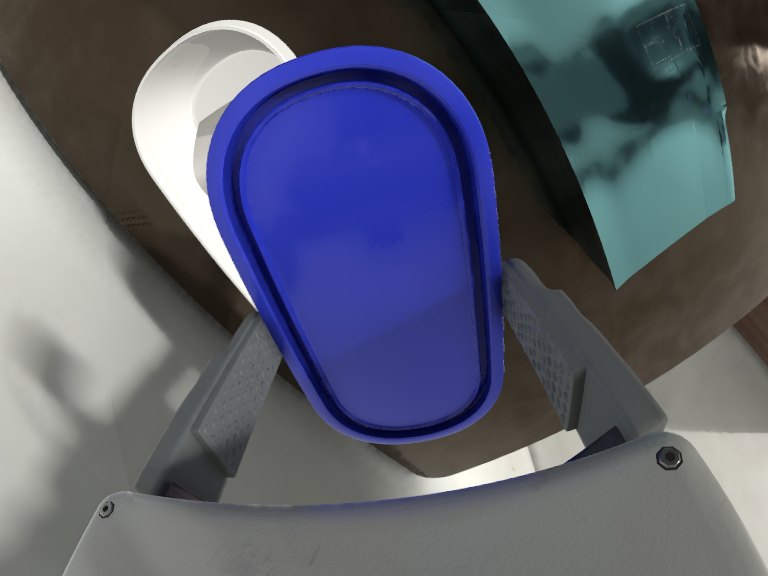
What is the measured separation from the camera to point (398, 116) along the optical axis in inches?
3.93

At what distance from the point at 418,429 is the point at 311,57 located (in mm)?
183

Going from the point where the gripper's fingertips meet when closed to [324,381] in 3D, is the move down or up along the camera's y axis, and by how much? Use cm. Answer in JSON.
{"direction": "down", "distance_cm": 3.5}

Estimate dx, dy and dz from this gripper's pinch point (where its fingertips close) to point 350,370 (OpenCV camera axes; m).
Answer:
(-0.015, 0.029, 0.014)

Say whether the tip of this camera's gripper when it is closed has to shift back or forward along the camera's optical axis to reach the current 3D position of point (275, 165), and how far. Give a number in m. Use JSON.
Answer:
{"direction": "back", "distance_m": 0.039}

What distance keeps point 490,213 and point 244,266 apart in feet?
0.288

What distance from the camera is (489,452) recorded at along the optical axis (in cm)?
39.8

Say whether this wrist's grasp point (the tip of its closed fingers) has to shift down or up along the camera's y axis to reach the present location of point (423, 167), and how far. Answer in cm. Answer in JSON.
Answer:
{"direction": "up", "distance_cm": 4.7}

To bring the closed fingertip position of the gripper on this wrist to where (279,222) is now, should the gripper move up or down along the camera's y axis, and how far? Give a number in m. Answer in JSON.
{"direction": "up", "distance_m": 0.031}

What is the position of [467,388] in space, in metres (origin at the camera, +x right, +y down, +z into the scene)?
(0.042, 0.050, 0.170)

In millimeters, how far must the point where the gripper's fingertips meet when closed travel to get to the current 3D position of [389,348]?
19

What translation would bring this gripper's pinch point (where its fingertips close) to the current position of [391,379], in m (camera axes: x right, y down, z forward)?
(0.004, 0.035, 0.018)

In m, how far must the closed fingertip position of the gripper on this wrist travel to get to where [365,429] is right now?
0.082

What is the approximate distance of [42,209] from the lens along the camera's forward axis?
0.537 feet

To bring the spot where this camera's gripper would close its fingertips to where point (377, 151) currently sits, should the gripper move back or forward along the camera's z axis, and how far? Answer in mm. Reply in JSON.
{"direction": "back", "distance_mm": 40}

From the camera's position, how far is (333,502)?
290 mm

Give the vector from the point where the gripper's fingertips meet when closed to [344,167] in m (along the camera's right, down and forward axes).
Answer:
(-0.012, -0.047, -0.037)

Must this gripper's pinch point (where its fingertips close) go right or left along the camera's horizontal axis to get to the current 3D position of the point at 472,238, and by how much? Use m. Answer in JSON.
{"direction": "right", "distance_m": 0.032}

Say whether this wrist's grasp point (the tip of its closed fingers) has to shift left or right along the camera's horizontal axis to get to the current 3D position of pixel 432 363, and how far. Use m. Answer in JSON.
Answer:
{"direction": "right", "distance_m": 0.022}
